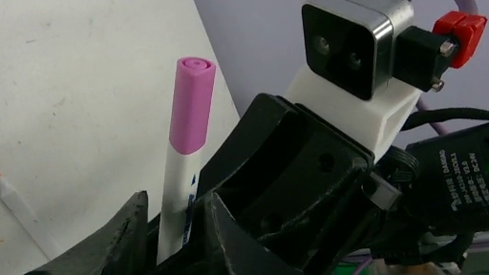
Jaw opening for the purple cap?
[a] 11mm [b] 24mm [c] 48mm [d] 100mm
a
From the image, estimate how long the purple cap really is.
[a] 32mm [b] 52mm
a
